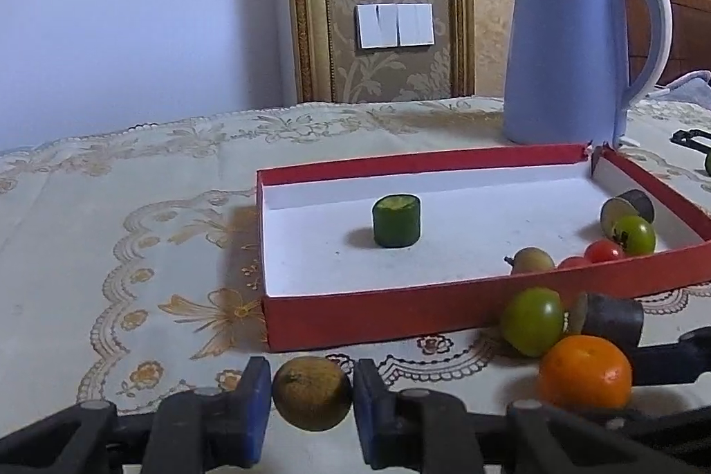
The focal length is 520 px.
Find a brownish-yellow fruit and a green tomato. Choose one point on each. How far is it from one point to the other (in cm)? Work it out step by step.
Brownish-yellow fruit: pixel (311, 388), depth ≈ 13.9 cm
Green tomato: pixel (534, 313), depth ≈ 23.6 cm
Gap in the image plane ≈ 10.9 cm
Depth gap = 23.6 − 13.9 = 9.7 cm
Total distance = √(gap in the image plane² + depth gap²) = √(10.9² + 9.7²) = 14.6 cm
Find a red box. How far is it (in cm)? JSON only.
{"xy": [334, 257], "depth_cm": 34.7}
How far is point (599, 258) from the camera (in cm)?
29.0
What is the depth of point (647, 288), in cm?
27.6
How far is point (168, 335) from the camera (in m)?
0.28
